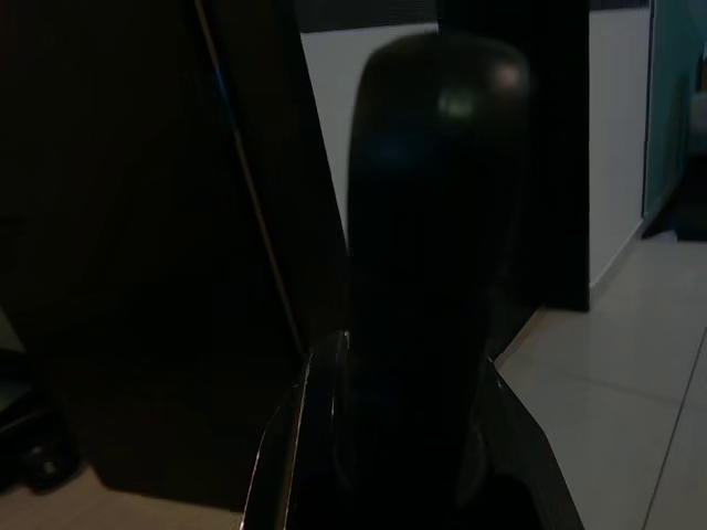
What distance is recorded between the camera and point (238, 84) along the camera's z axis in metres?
0.707

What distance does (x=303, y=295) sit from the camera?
32.01 inches

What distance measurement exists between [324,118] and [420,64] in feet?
2.192

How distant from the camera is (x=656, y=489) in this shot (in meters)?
0.983

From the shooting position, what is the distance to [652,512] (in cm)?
93.8

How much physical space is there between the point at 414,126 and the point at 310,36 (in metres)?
0.693

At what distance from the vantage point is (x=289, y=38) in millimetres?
649

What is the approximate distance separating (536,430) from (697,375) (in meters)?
1.543

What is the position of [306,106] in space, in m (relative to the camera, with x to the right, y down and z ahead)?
(-0.067, -0.228, 0.676)

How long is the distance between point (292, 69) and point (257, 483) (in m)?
0.681

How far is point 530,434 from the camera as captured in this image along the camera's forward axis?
7.5 centimetres

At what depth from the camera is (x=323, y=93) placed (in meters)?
0.672

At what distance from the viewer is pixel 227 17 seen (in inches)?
26.47

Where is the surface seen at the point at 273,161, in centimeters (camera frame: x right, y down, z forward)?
(-12.7, -15.8, 73.4)

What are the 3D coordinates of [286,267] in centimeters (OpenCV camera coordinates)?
(-11.7, 1.7, 81.6)

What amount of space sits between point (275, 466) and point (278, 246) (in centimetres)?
75.0

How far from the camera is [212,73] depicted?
2.340ft
